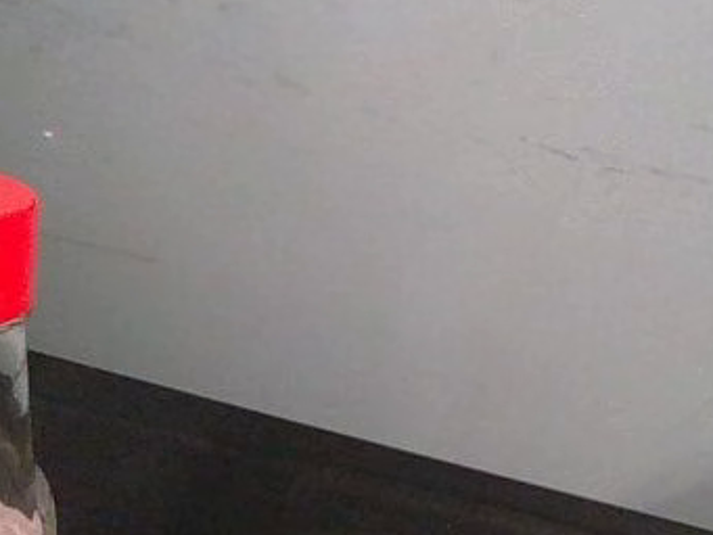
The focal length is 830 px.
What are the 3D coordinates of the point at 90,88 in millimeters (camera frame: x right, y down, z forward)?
(-220, -147, 698)

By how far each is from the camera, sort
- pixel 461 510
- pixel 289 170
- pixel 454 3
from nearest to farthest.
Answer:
pixel 461 510
pixel 454 3
pixel 289 170

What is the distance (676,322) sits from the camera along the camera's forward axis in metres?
0.709

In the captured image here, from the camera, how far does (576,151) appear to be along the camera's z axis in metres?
0.672

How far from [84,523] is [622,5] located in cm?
53.1

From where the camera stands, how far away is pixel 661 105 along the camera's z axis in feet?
2.145

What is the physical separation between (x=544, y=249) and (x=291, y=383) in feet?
0.858

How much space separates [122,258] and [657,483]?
21.26 inches

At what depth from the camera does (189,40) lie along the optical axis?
2.224ft

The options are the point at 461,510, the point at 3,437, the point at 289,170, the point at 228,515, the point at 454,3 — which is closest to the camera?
the point at 3,437

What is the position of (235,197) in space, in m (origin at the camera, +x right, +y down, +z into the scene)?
(-0.104, -0.059, 0.715)

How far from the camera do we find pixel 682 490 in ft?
2.500

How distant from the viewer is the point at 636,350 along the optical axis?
720 millimetres

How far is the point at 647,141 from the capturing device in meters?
0.664

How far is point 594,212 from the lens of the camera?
2.249ft

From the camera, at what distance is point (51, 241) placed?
0.745 metres

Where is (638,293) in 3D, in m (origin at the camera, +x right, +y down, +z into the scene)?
(0.242, 0.023, 0.704)

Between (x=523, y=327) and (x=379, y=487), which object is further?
(x=523, y=327)

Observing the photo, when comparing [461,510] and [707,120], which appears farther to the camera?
[707,120]

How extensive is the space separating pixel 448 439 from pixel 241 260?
0.842ft

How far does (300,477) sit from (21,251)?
0.265 meters

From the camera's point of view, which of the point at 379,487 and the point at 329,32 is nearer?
the point at 379,487

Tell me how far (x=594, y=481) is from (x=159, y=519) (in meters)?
0.537
